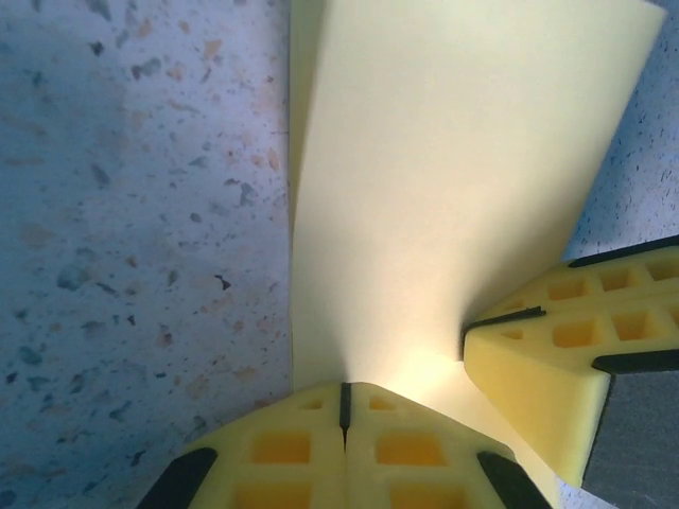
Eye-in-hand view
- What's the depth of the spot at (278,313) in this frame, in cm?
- about 7.8cm
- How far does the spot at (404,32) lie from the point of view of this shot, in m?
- about 0.078m
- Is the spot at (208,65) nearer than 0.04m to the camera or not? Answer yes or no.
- no
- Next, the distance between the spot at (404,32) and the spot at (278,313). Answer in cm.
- about 5.9cm
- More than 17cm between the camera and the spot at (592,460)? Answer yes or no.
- no
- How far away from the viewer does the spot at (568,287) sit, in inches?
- about 4.6in
